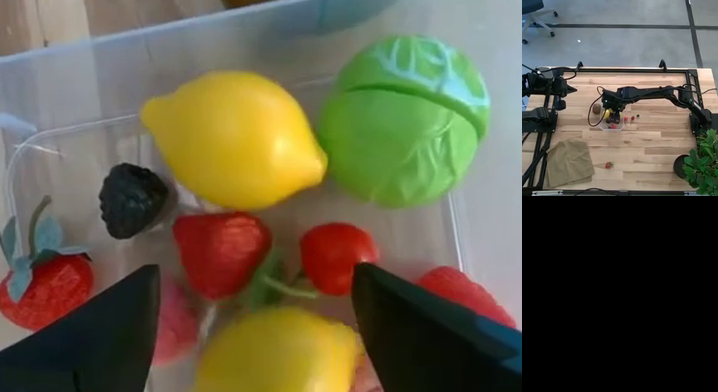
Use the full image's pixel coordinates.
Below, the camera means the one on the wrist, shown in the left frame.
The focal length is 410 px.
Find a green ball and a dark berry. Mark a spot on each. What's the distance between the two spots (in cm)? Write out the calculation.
Green ball: pixel (406, 104), depth ≈ 11.4 cm
Dark berry: pixel (134, 198), depth ≈ 14.3 cm
Gap in the image plane ≈ 8.6 cm
Depth gap = 14.3 − 11.4 = 2.9 cm
Straight-line distance = √(gap in the image plane² + depth gap²) = √(8.6² + 2.9²) = 9.1 cm
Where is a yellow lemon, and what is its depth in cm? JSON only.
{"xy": [268, 372], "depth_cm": 11.9}
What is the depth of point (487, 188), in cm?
15.2
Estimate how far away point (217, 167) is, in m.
0.120
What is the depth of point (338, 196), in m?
0.155
